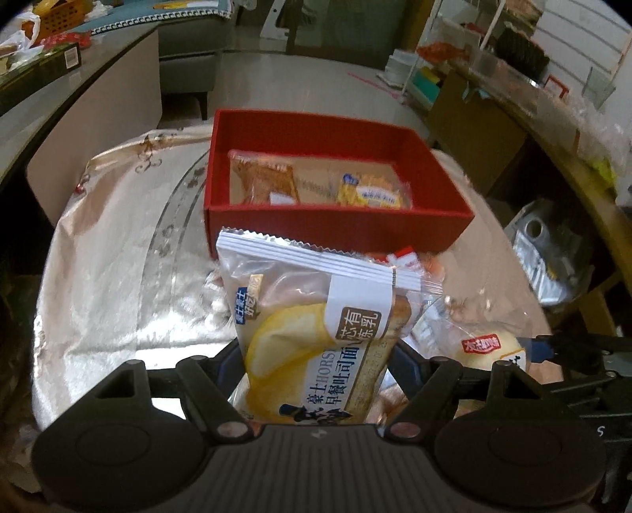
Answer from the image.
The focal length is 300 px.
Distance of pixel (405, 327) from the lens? Roughly 13.1 centimeters.
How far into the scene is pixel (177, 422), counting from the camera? Roughly 5.7 centimeters.
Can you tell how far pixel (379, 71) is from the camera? Roughly 156.0 centimeters.
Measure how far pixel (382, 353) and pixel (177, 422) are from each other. Roughly 9.5 centimeters.
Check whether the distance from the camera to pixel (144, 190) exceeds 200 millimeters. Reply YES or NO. YES.
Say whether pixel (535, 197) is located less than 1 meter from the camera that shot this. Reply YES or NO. YES.
